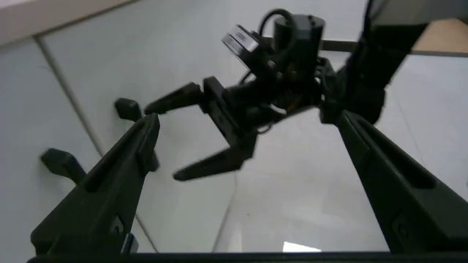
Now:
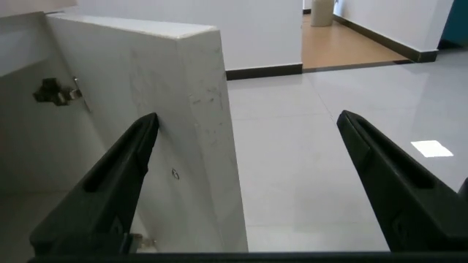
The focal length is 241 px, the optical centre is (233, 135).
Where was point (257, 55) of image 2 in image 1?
[334, 26]
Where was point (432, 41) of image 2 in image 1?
out of view
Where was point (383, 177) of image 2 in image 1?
on the gripper
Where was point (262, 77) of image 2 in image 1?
[334, 49]
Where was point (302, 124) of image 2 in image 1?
hidden
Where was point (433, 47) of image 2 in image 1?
out of view
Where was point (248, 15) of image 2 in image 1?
out of view
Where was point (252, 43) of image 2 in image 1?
[332, 12]
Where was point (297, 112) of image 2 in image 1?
hidden
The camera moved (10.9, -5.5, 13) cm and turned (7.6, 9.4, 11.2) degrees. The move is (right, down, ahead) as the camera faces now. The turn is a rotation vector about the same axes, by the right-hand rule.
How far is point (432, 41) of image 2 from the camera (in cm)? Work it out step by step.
In image 1: out of view, so can't triangulate
Estimated depth ≈ 168.4 cm
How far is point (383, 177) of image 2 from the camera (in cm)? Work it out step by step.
In image 1: it moves with the camera, so can't triangulate
Estimated depth ≈ 9.1 cm
